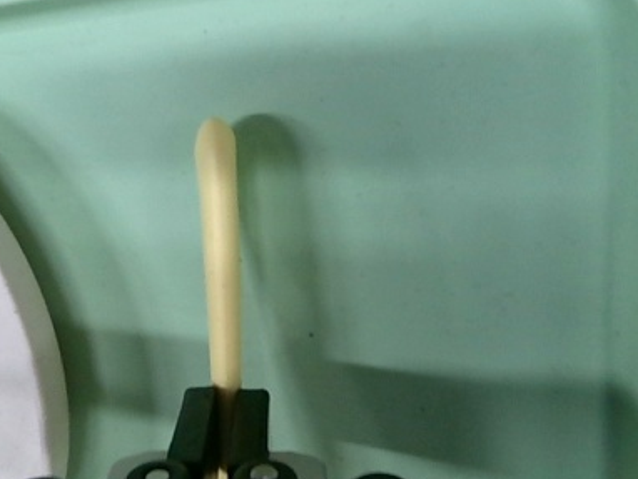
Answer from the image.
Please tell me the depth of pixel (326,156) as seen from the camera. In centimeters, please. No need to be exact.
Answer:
Close to 16 cm.
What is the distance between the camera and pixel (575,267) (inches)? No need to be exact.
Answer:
It's roughly 5 in from the lens.
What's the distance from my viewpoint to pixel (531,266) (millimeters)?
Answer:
Approximately 141 mm.
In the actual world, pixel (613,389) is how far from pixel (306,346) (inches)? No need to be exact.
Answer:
Best guess: 3 in.
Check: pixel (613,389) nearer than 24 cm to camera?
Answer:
Yep.
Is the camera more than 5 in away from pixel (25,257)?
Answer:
Yep.
